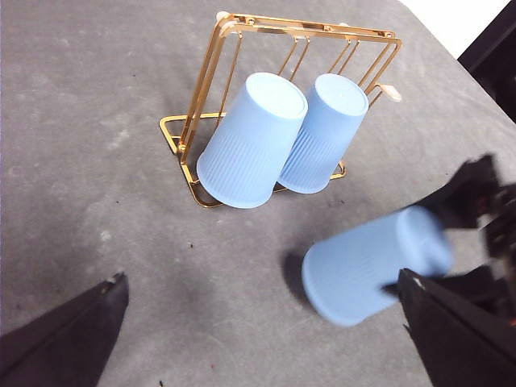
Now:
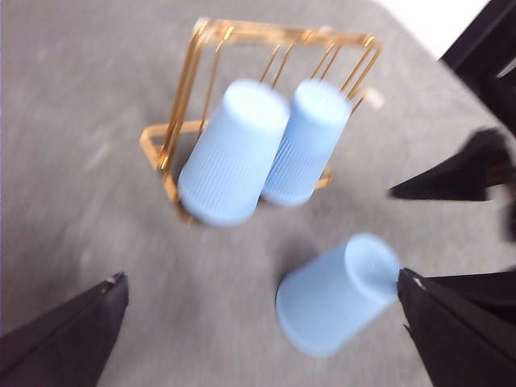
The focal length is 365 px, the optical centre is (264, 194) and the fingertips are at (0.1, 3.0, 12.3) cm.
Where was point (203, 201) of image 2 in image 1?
[220, 186]
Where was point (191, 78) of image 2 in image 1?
[213, 66]
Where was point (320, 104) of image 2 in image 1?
[338, 97]
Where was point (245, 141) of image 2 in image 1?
[264, 129]
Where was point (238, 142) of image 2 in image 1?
[257, 129]
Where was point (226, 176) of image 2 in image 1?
[244, 163]
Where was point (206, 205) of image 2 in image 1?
[223, 190]
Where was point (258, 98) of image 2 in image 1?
[278, 88]
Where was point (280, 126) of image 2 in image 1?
[299, 116]
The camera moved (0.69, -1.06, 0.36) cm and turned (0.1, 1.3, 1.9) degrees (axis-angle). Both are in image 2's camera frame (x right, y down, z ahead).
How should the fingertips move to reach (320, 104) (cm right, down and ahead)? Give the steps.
Match in image 1: (338, 97)
Lens distortion: small
With the camera's turn undone = (338, 97) rotated by (-0.1, -1.3, -1.9) degrees = (326, 96)
Shift in y = 96 - 104 = -8 px, too small to triangulate
Estimated depth ~ 33.8 cm
Right of the camera = (x - centre x) * depth / focal length = (320 - 264) * 33.8 / 365 = 5.2 cm
Down from the camera = (y - centre y) * depth / focal length = (104 - 194) * 33.8 / 365 = -8.3 cm
From the fingertips = (right, down, depth) - fingertips = (5.2, -8.3, 33.8) - (0.1, 3.0, 12.3) = (5.1, -11.3, 21.5) cm
Between the fingers? no
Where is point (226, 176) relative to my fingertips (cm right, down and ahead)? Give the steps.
Match in image 1: (244, 163)
Lens distortion: small
With the camera's turn undone = (244, 163) rotated by (-0.1, -1.3, -1.9) degrees = (235, 164)
Shift in y = 164 - 176 = -12 px
Pixels from centre = 164 - 194 = -30 px
Depth = (focal length * move down - pixels from centre * move ahead) / shift = (365 * (-1.06) - (-30) * 0.36) / (-12) = (-386.9 - (-10.8)) / (-12) = -376.1 / (-12) = 31.3 cm
Right of the camera = (x - centre x) * depth / focal length = (226 - 264) * 31.3 / 365 = -3.3 cm
Down from the camera = (y - centre y) * depth / focal length = (176 - 194) * 31.3 / 365 = -1.5 cm
From the fingertips = (right, down, depth) - fingertips = (-3.3, -1.5, 31.3) - (0.1, 3.0, 12.3) = (-3.4, -4.5, 19.0) cm
Between the fingers? no
